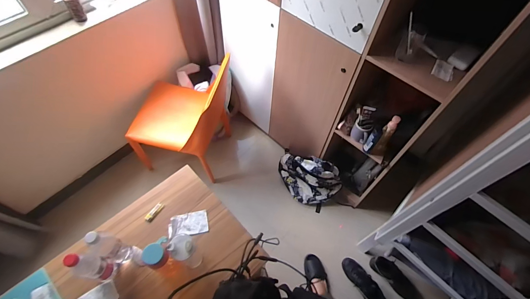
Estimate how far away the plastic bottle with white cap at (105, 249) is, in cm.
83.0
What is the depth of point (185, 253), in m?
0.815
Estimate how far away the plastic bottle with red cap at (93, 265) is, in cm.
80.3
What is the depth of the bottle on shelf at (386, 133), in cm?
133.4
